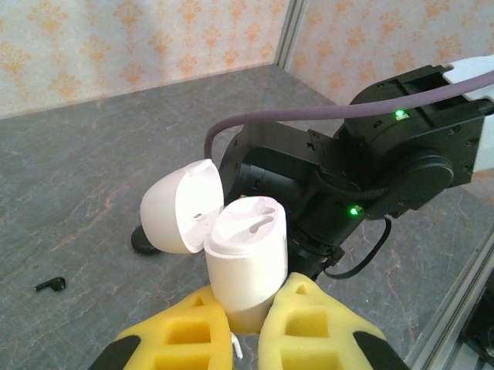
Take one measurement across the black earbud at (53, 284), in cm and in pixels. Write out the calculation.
Real span: about 2.9 cm
Endpoints: (39, 284), (65, 284)
Span in the image = 65 - 39 = 26 px
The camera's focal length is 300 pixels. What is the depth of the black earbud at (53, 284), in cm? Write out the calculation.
Depth = focal length * real span / span in the image = 300 * 2.9 / 26 = 33.5 cm
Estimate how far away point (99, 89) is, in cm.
64.5
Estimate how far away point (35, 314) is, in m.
0.340
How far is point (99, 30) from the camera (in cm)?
57.5
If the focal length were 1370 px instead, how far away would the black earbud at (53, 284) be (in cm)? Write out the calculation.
Depth = focal length * real span / span in the image = 1370 * 2.9 / 26 = 152.8 cm
